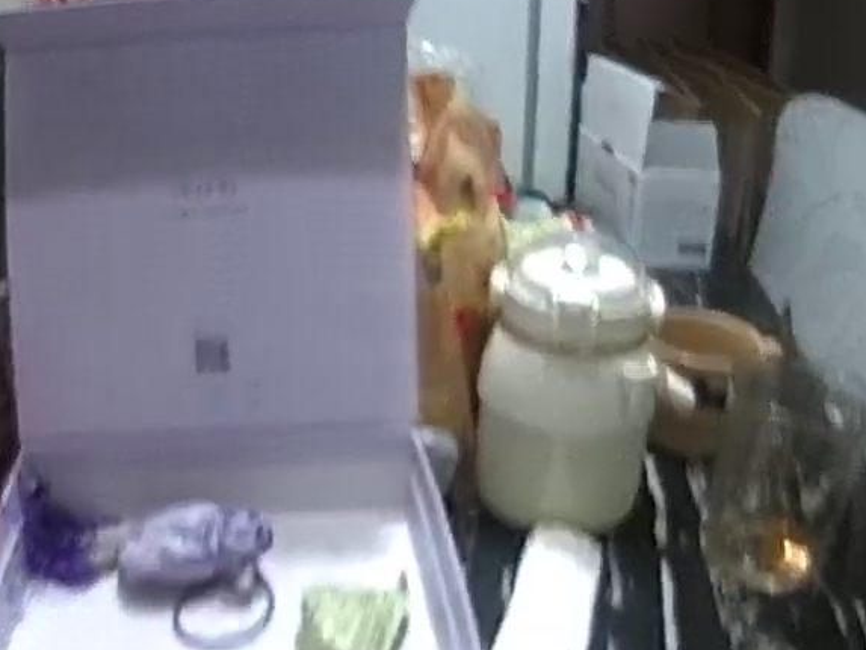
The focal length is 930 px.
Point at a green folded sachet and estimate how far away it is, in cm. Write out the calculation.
Location: (357, 632)
Opposite edges: (298, 626), (403, 640)
Span in pixels = √((403 - 298)² + (640 - 626)²) = 106 px
Actual span ≈ 4.9 cm
Distance from the camera = focal length × actual span / span in pixels = 930 × 4.9 / 106 = 43.0 cm
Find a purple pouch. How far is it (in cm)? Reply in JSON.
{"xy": [188, 549], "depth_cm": 46.0}
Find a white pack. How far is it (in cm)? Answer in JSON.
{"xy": [550, 640], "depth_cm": 42.1}
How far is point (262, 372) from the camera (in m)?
0.501
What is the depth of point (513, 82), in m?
1.054
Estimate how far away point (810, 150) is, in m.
0.833
